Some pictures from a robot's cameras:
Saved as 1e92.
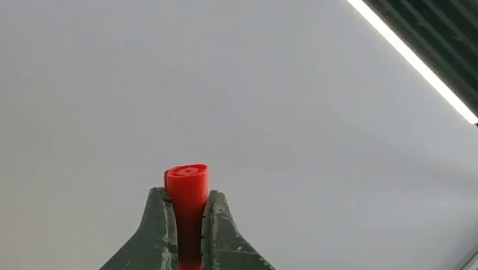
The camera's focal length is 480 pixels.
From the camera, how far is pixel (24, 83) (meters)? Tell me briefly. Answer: Roughly 0.772 metres from the viewpoint.
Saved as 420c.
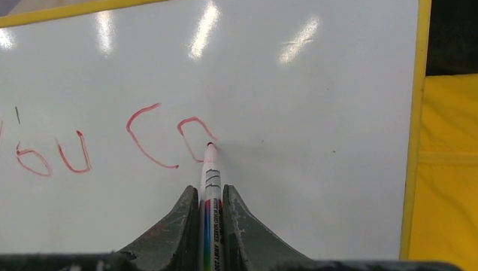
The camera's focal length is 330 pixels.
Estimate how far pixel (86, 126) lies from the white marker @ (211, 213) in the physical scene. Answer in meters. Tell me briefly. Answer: Looks like 0.121 metres.
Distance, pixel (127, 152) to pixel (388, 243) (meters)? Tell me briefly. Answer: Around 0.187 metres, point to point.
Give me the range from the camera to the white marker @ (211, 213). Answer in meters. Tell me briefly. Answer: 0.124 metres.
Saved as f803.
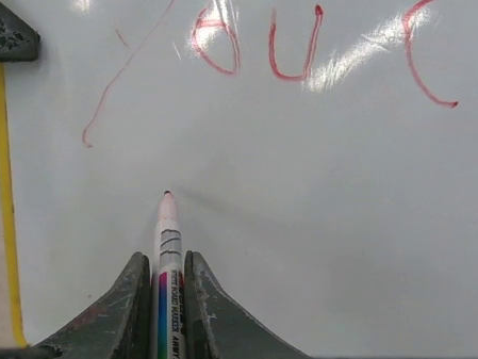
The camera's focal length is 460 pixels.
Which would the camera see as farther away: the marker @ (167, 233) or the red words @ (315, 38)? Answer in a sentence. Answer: The red words are more distant.
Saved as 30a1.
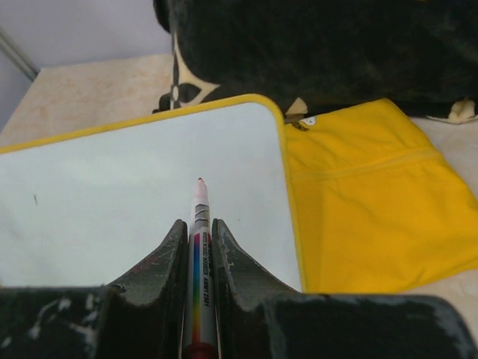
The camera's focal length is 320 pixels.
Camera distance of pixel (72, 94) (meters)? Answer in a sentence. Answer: The camera is 0.738 metres from pixel (72, 94).
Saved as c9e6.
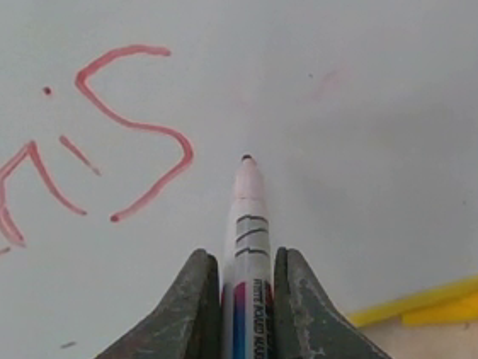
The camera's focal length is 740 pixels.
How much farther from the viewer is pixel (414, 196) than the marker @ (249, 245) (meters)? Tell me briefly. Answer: Close to 0.077 metres.
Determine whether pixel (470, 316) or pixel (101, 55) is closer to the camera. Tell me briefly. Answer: Closer: pixel (101, 55)
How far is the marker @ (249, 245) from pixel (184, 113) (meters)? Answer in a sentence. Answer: It comes to 0.077 metres.
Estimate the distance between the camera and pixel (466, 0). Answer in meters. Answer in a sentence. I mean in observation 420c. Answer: I'd say 0.303 metres.
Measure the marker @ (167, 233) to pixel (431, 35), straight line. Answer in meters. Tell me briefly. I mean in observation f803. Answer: Roughly 0.127 metres.
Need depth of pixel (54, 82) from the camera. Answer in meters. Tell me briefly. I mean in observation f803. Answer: 0.203 metres or so.
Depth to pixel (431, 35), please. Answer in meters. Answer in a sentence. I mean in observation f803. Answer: Its depth is about 0.189 metres.
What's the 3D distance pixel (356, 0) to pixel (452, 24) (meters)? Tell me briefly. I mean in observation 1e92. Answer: 0.653 metres
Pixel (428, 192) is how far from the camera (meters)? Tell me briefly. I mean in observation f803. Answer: About 0.208 metres.
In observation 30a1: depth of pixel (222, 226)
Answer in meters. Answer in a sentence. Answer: I'd say 0.132 metres.
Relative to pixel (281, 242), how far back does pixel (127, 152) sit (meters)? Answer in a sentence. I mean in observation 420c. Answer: It's 0.121 metres farther away.
